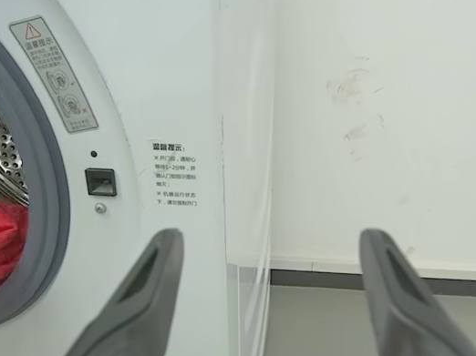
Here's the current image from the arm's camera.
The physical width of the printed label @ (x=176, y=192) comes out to 3.4 cm.
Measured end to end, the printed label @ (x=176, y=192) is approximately 4.8 cm.
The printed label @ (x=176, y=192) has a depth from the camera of 32.6 cm.
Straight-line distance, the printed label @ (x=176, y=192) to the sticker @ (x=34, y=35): 14.4 cm.
